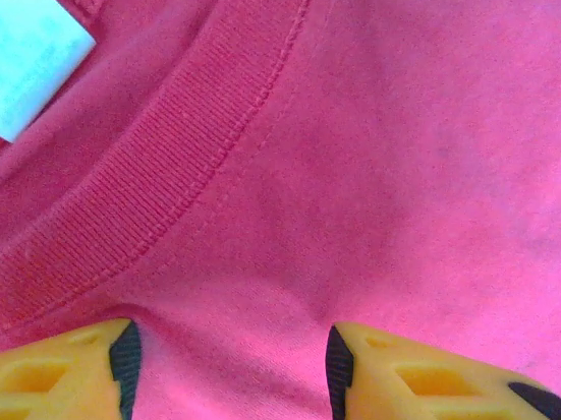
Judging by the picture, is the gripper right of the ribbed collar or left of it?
right

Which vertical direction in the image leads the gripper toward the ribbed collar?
up

